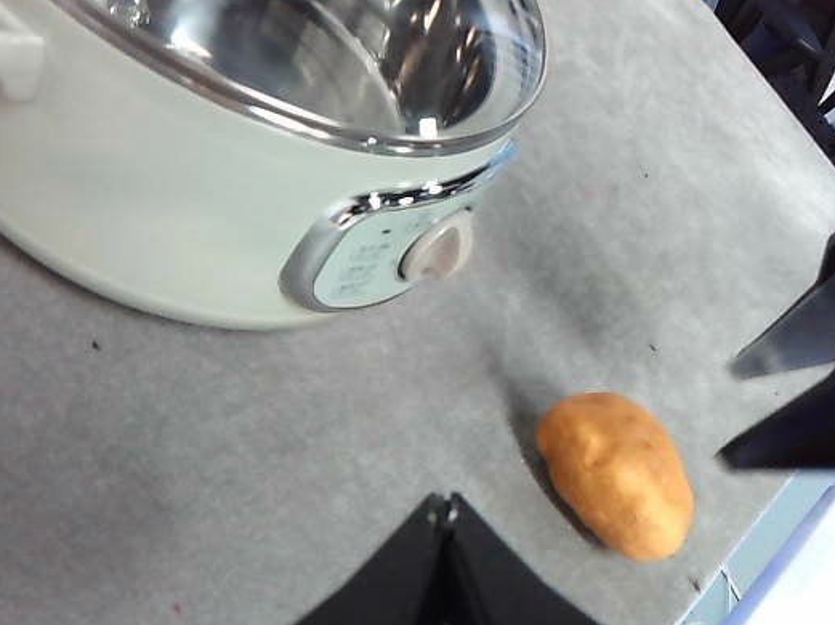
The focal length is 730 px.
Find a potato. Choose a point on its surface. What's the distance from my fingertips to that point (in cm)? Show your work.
Where the fingertips would meet: pixel (449, 545), depth ≈ 12.3 cm
Potato: pixel (619, 475), depth ≈ 36.0 cm
Forward = object depth - fingertip depth = 36.0 - 12.3 = 23.7 cm
Right of the fingertips ≈ 8.6 cm
Down from the fingertips ≈ 2.2 cm
Straight-line distance = √(forward² + right² + down²) = √(23.7² + 8.6² + 2.2²) = 25.3 cm
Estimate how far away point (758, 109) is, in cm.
81.1
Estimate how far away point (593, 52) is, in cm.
67.1
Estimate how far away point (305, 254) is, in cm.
26.6
